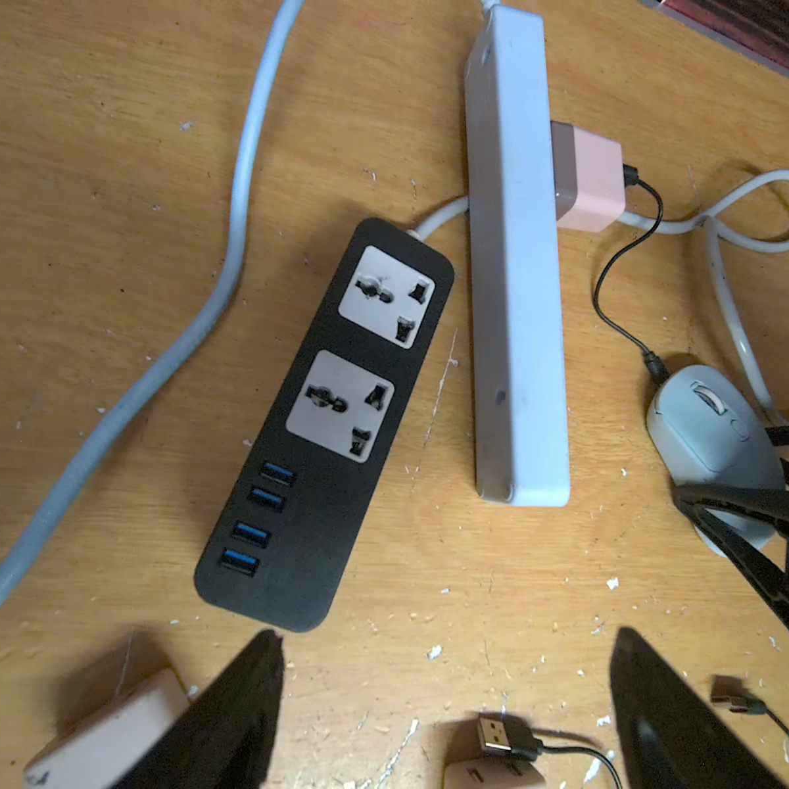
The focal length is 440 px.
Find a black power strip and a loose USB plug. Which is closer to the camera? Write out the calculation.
Black power strip: pixel (330, 423), depth ≈ 17.5 cm
Loose USB plug: pixel (494, 734), depth ≈ 19.8 cm
Comparison: 17.5 < 19.8
Answer: black power strip
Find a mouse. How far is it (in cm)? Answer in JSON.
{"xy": [699, 431], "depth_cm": 24.4}
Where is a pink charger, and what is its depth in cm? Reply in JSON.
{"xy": [589, 180], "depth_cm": 22.0}
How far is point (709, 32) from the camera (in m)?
0.353
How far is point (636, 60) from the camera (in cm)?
31.6
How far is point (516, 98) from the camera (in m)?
0.208
